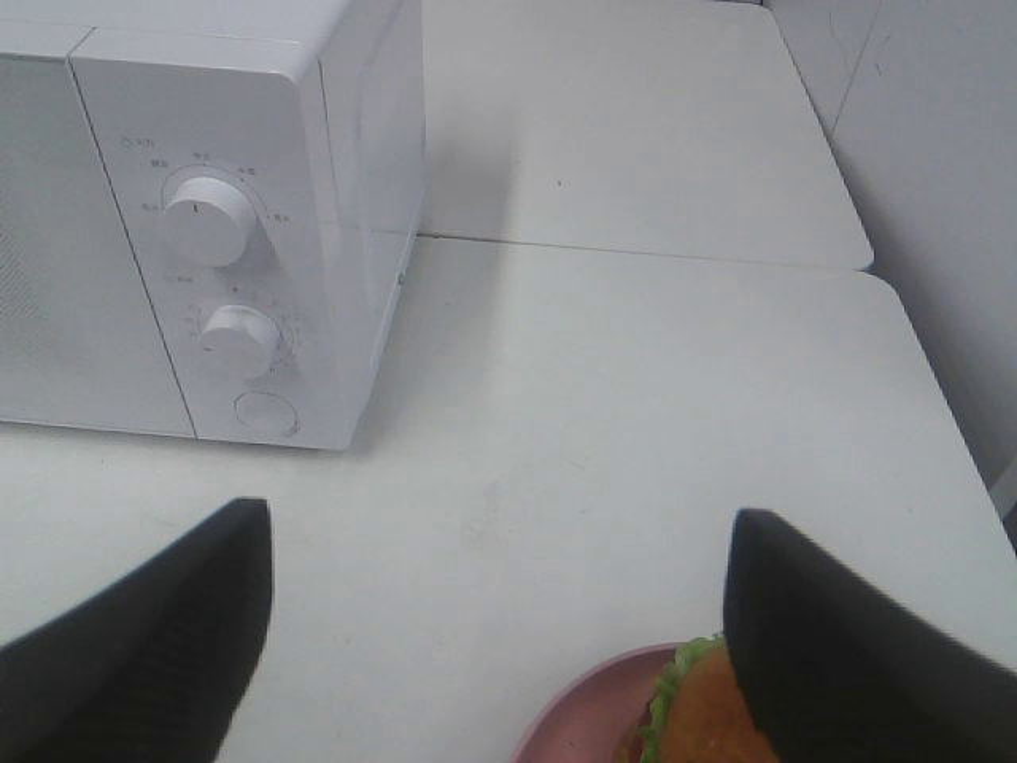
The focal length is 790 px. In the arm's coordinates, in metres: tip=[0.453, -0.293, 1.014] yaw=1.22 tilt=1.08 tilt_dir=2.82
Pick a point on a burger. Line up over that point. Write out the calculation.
Burger: at (715, 724)
Where the gripper would land: below the picture
Offset right in the picture ≈ 0.070 m
Offset up in the picture ≈ 0.034 m
Picture right, in the arm's axes = (cos(yaw), sin(yaw)) = (cos(1.22), sin(1.22)) = (0.344, 0.939)
Picture up, in the arm's axes = (-sin(yaw), cos(yaw)) = (-0.939, 0.344)
Move = offset right * picture right + offset up * picture up = 0.070 * (0.344, 0.939) + 0.034 * (-0.939, 0.344) = (-0.008, 0.077) m
Target = tip + move = (0.453, -0.293) + (-0.008, 0.077) = (0.445, -0.216) m
Length of the move = sqrt((-0.008)^2 + 0.077^2) = 0.077 m
Lined up already (within 0.02 m)? 0.077 >= 0.02, so no
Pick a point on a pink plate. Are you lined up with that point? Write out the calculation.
Pink plate: at (591, 703)
Where the gripper would land: below the picture
Offset right in the picture ≈ 0.031 m
Offset up in the picture ≈ 0.064 m
Picture right, in the arm's axes = (cos(yaw), sin(yaw)) = (cos(1.22), sin(1.22)) = (0.344, 0.939)
Picture up, in the arm's axes = (-sin(yaw), cos(yaw)) = (-0.939, 0.344)
Move = offset right * picture right + offset up * picture up = 0.031 * (0.344, 0.939) + 0.064 * (-0.939, 0.344) = (-0.049, 0.051) m
Target = tip + move = (0.453, -0.293) + (-0.049, 0.051) = (0.404, -0.242) m
Length of the move = sqrt((-0.049)^2 + 0.051^2) = 0.071 m
Lined up (within 0.02 m)? 0.071 >= 0.02, so no
